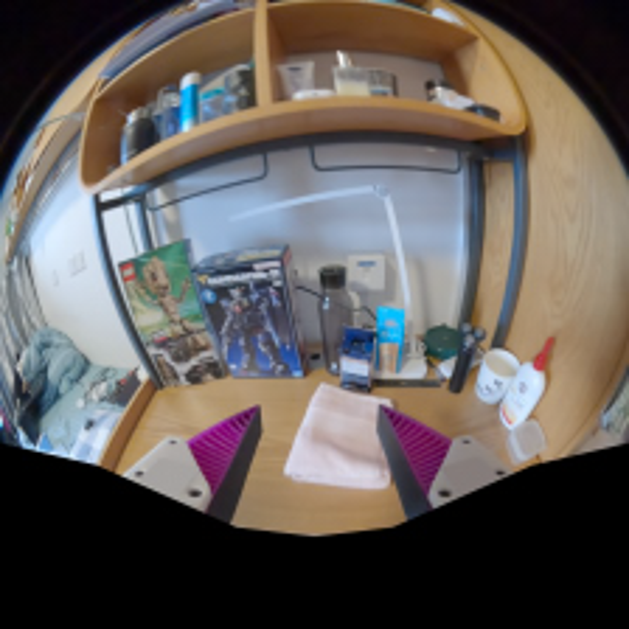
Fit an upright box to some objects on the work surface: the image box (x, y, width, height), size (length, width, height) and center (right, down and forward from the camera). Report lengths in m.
- pink folded towel: [284, 385, 109, 104], [0.185, 0.167, 0.061], [0.053, 0.218, 0.397] m

